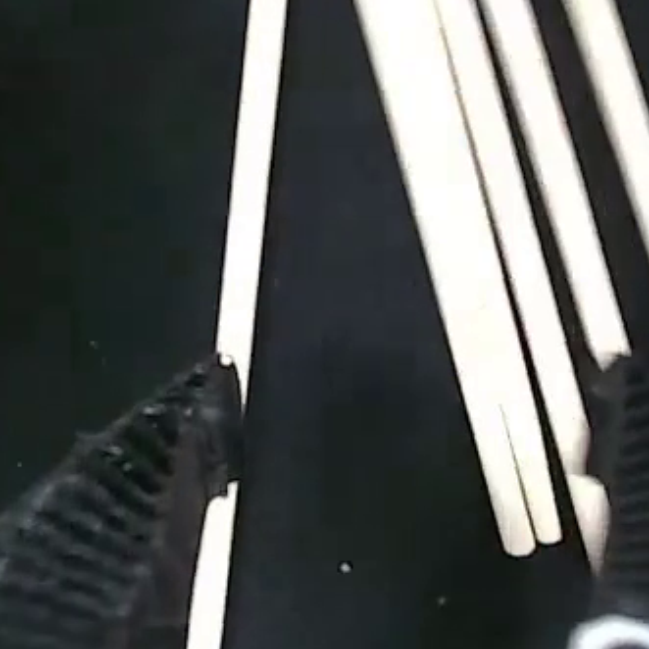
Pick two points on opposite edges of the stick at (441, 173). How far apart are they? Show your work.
Physical size: about 1.2 cm
Edge pixels: (407, 183), (473, 165)
Apparent size = sqrt((473 - 407)^2 + (183 - 165)^2) = 68 px
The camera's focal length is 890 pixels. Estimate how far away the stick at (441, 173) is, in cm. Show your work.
Distance = focal length * physical size / apparent size = 890 * 1.2 / 68 = 15.7 cm
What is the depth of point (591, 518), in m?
0.164
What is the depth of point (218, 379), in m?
0.123
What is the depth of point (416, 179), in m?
0.155
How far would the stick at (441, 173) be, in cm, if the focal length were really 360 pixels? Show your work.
Distance = focal length * physical size / apparent size = 360 * 1.2 / 68 = 6.4 cm
